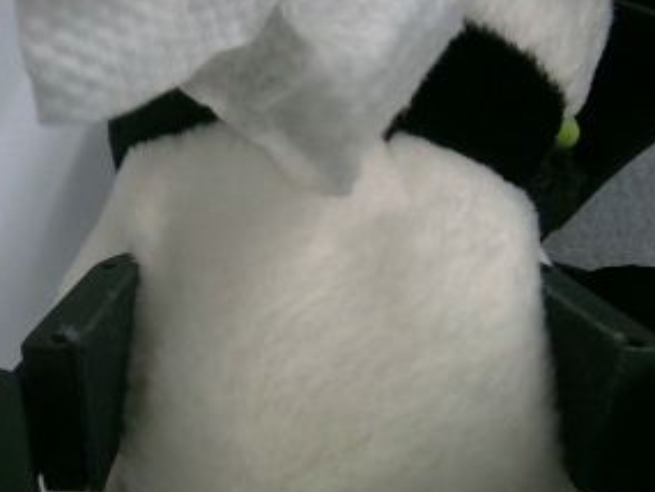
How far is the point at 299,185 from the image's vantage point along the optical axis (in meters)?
0.10

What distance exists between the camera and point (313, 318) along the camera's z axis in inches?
3.09

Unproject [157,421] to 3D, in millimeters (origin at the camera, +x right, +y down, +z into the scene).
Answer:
(-28, 29, 80)

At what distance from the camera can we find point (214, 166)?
108 mm

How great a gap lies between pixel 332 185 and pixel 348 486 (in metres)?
0.06

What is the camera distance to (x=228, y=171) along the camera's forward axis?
10.6 centimetres

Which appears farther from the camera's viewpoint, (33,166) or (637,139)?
(637,139)

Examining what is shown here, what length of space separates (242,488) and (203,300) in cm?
3.5

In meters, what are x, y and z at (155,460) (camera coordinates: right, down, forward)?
(-0.029, 0.036, 0.080)

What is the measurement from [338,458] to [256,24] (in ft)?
0.25

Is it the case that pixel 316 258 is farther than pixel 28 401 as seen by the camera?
Yes

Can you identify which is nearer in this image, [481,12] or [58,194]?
[481,12]

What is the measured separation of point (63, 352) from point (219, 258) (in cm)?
4.2

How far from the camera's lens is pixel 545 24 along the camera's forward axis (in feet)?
0.38

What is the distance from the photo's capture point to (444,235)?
9.9cm

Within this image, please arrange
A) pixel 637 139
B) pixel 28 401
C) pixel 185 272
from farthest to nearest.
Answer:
pixel 637 139 → pixel 185 272 → pixel 28 401

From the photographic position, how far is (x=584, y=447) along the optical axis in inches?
3.04

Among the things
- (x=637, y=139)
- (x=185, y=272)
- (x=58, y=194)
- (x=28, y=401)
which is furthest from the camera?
(x=637, y=139)

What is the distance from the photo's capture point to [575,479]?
80 mm

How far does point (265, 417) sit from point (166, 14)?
7.1 centimetres

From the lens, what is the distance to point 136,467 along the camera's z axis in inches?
3.24

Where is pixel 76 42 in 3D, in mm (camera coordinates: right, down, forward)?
(-44, -36, 83)

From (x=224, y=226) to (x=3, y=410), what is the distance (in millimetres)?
55
